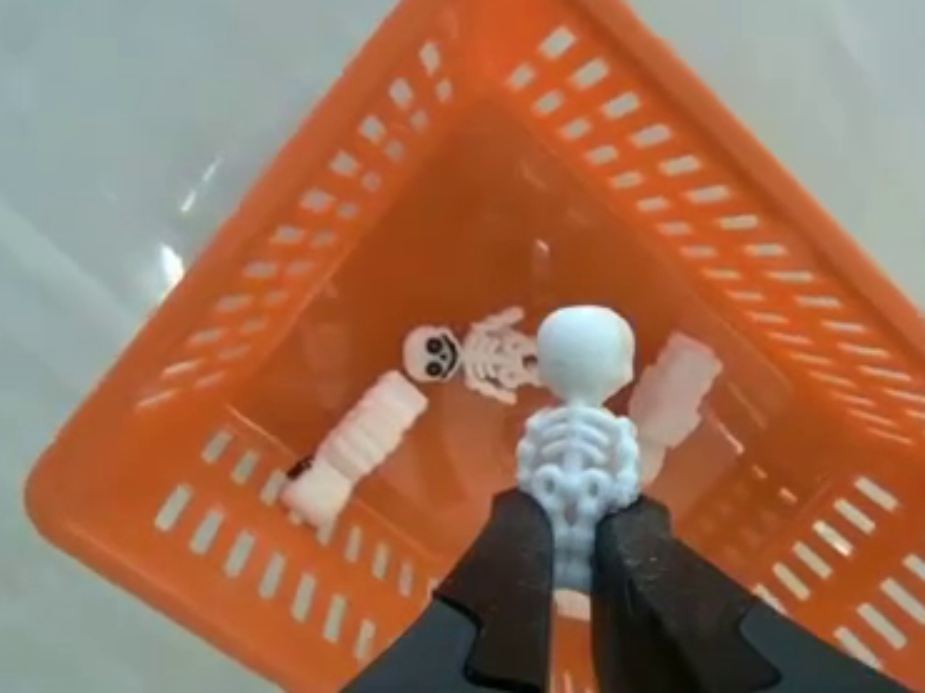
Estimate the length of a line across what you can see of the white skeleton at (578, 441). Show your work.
True size ~ 3.8 cm
Opposite edges: (578, 308), (578, 589)
Size in the image = 589 - 308 = 281 px
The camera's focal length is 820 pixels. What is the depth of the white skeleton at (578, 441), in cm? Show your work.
Distance from the camera = focal length * true size / size in the image = 820 * 3.8 / 281 = 11.1 cm
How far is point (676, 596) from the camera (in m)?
0.077
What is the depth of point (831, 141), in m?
0.179
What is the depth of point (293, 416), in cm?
17.4
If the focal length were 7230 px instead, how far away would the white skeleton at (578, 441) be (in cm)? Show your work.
Distance from the camera = focal length * true size / size in the image = 7230 * 3.8 / 281 = 97.8 cm
